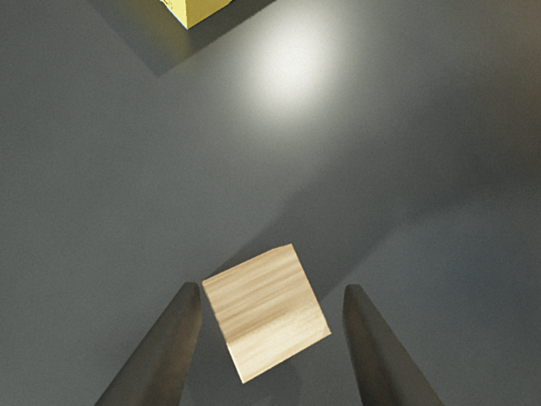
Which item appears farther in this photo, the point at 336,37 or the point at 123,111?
the point at 336,37

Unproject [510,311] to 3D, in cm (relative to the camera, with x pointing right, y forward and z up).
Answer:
(12.4, 16.4, -5.6)

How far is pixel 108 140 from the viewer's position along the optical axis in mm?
140

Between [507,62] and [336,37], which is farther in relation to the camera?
[507,62]

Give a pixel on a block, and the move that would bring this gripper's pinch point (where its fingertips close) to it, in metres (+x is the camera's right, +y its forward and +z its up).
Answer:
(265, 310), offset (-0.002, -0.003, -0.001)

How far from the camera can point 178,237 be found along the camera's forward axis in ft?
0.45

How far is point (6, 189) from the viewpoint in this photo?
0.13 m

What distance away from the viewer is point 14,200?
128 mm

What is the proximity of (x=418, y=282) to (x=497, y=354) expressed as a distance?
0.177 feet

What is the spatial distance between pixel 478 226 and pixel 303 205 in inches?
3.86

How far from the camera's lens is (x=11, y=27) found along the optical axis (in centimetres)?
14.1

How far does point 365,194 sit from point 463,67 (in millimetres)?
107

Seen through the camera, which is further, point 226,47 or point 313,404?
point 226,47

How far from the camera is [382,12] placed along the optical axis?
0.612 feet

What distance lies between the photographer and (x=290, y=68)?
16.6cm

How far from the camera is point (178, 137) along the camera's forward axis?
14.7cm

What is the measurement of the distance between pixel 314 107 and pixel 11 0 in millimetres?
148

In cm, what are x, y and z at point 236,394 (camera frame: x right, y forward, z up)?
(-1.4, 13.0, -7.9)
